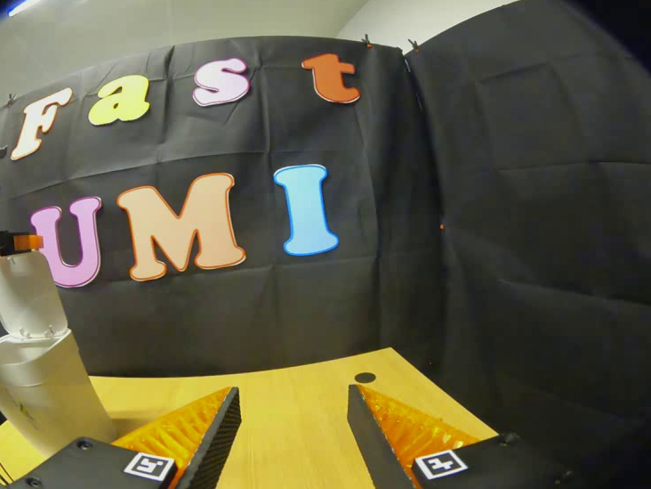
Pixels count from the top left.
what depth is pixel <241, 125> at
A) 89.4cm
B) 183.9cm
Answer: A)
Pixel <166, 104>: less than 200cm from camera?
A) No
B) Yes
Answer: B)
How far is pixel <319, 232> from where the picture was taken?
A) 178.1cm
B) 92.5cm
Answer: B)
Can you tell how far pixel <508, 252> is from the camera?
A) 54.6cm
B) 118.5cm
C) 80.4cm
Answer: C)
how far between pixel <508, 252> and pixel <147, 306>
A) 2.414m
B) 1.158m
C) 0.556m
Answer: B)
